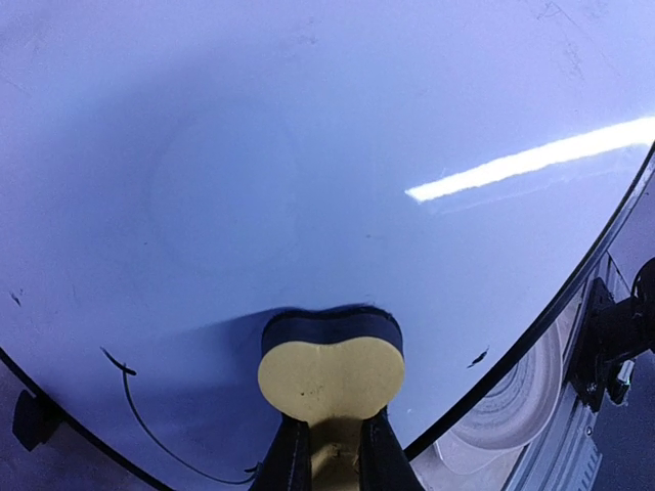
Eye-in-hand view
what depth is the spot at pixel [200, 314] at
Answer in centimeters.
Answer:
9.3 cm
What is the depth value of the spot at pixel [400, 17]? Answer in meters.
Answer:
0.075 m
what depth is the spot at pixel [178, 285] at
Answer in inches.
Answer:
3.6 in
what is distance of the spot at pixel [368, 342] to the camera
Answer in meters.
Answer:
0.076 m
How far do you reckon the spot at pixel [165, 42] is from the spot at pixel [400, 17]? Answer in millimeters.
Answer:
59 mm
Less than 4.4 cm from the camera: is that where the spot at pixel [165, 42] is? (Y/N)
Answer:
N
